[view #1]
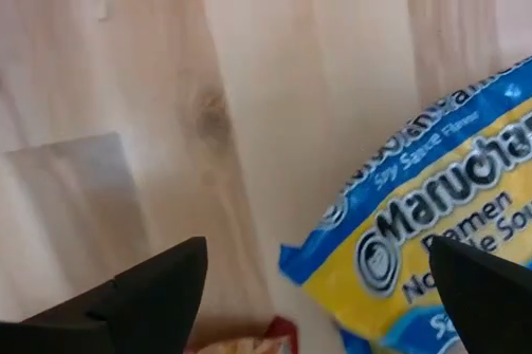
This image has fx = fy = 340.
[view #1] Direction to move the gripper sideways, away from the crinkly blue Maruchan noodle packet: left.
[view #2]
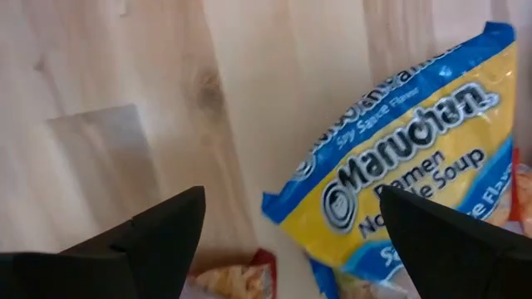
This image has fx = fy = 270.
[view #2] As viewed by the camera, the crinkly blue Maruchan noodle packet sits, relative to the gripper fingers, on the right.
